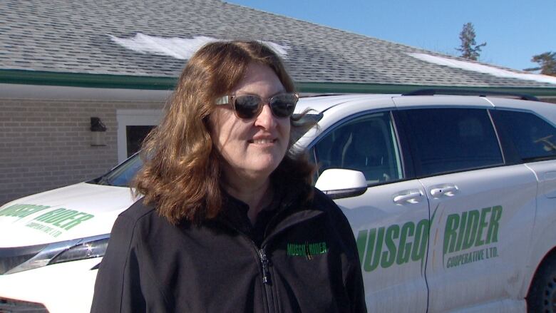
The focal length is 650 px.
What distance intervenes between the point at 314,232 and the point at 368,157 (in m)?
2.25

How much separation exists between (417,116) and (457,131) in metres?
0.37

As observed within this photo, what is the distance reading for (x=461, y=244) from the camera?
4281mm

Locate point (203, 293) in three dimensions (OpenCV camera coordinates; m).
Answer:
(-0.21, 0.38, 1.80)

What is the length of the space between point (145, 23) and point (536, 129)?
328 inches

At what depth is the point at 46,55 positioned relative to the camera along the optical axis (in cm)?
842

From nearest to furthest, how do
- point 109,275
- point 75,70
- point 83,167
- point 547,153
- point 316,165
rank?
point 109,275 < point 316,165 < point 547,153 < point 75,70 < point 83,167

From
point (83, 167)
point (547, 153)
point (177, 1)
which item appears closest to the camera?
point (547, 153)

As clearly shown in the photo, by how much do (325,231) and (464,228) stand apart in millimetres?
2469

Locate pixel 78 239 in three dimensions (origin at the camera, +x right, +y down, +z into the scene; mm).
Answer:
(-1015, 420, 3307)

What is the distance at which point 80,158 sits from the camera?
966 cm

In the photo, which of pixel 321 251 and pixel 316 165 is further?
pixel 316 165

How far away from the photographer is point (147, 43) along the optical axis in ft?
34.3

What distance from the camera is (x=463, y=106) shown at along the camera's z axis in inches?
188

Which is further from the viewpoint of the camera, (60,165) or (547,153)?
(60,165)

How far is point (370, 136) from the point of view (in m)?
4.28

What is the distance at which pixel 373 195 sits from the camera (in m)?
3.96

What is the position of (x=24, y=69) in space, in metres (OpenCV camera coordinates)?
(-2.95, -1.01, 7.59)

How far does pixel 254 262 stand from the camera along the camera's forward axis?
1.89 m

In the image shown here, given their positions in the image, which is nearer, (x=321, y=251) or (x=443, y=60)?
(x=321, y=251)

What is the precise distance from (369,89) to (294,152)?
8726 millimetres

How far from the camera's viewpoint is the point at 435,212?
13.7ft

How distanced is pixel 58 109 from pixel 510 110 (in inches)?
263
